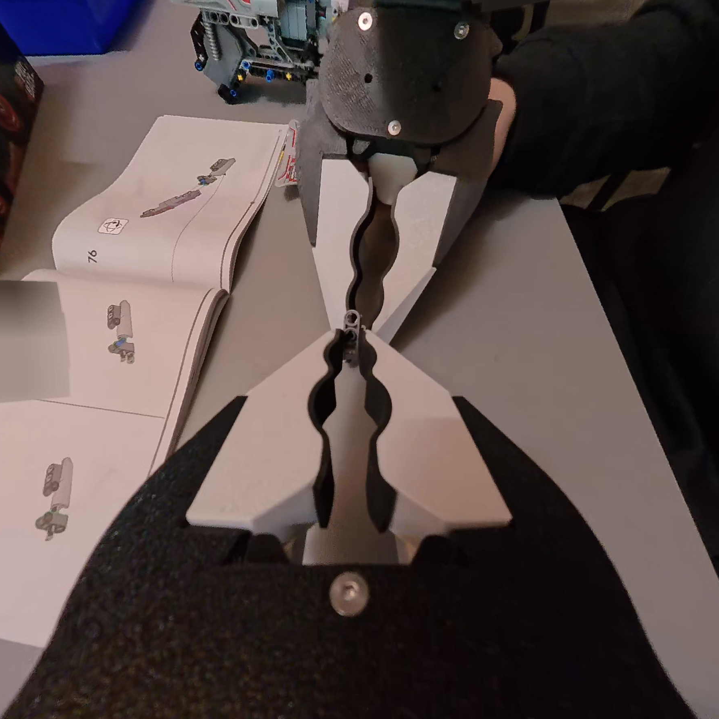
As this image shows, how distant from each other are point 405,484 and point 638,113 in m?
0.310

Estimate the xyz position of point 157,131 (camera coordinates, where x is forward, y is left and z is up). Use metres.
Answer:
(0.302, 0.186, 0.209)

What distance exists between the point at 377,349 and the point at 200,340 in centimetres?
12.7

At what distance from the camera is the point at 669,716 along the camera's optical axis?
0.041 meters

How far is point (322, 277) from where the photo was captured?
0.173 meters

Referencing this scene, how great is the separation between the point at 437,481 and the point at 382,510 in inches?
0.56

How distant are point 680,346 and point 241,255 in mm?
298

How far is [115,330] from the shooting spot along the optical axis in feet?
0.639

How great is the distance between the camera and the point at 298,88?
0.334 metres

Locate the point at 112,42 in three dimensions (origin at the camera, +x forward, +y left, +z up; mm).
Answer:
(374, 279, 358)

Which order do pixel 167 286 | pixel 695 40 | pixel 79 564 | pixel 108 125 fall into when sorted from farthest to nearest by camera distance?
pixel 108 125
pixel 695 40
pixel 167 286
pixel 79 564

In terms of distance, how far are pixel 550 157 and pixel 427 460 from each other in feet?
0.832

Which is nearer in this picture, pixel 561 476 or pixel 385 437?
pixel 385 437

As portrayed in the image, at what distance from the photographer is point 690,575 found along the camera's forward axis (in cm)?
15.3

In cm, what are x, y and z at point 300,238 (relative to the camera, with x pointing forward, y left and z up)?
(24.7, 4.4, 9.1)

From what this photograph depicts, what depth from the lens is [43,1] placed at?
320 millimetres

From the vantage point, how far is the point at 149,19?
39.9cm

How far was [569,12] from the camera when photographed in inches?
66.75

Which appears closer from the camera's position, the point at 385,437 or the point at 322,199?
the point at 385,437

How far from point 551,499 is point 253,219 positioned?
0.863 feet

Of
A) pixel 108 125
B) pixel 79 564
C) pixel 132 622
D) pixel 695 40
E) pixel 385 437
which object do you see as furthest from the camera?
pixel 108 125

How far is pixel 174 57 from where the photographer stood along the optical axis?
360 mm

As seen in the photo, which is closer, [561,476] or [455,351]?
[561,476]
